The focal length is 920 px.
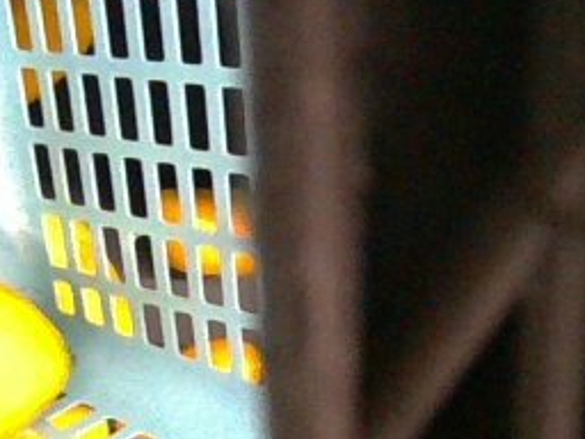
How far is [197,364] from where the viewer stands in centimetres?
32.2

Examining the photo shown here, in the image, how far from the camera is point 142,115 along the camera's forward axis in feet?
1.000

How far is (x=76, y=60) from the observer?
31.4 centimetres

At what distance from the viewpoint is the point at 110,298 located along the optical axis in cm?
34.1

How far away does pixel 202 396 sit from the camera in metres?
0.323

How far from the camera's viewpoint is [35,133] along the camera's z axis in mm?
339

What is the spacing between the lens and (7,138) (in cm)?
34.9
